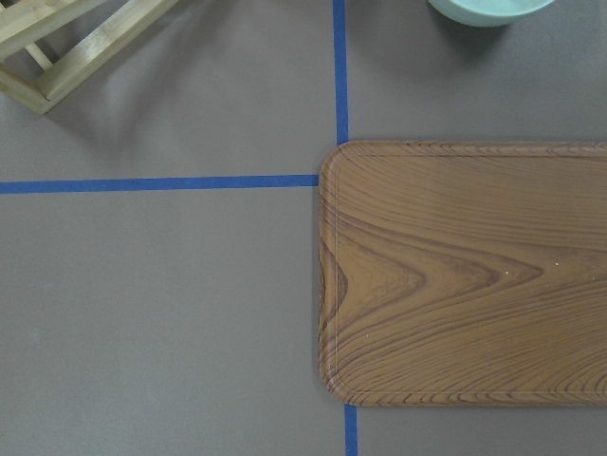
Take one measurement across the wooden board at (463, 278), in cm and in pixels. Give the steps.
Real span ≈ 21.3 cm
Endpoints: (463, 143), (463, 404)
Span in pixels = 404 - 143 = 261 px
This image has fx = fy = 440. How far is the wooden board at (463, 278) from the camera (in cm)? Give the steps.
Depth = focal length * real span / span in pixels = 440 * 21.3 / 261 = 35.9 cm
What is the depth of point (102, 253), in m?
0.374
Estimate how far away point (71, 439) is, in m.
0.367
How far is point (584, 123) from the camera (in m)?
0.376
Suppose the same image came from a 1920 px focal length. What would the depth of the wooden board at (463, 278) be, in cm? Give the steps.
Depth = focal length * real span / span in pixels = 1920 * 21.3 / 261 = 156.7 cm
